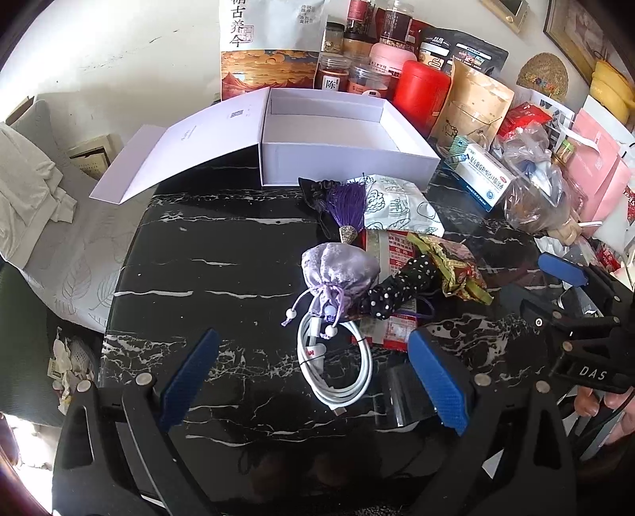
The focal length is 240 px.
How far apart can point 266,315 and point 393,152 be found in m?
0.23

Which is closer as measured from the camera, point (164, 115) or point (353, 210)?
point (353, 210)

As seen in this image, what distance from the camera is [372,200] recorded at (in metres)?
0.23

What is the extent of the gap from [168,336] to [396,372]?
0.19m

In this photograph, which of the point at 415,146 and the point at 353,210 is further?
the point at 415,146

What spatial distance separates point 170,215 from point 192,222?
34 mm

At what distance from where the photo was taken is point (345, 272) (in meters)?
0.18

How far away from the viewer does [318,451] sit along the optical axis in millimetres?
136

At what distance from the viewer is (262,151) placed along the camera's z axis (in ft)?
0.81

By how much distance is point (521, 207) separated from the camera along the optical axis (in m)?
0.29

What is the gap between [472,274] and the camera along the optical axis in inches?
7.15

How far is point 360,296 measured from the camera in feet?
0.58

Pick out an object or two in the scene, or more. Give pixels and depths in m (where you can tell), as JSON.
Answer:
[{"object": "purple tassel", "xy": [350, 205], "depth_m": 0.237}, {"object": "coiled white cable", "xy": [336, 369]}, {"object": "black marble table", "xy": [222, 257], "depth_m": 0.221}, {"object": "lilac drawstring pouch", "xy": [341, 269], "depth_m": 0.180}, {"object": "open white box", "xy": [350, 159], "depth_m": 0.265}]

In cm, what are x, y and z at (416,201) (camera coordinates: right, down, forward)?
(10.1, -5.3, 22.1)

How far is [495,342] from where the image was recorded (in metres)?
0.20

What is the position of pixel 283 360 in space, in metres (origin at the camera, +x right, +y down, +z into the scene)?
(-0.023, 0.081, 0.175)

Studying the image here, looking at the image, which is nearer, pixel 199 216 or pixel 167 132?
pixel 199 216

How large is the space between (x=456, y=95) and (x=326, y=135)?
29.7 cm
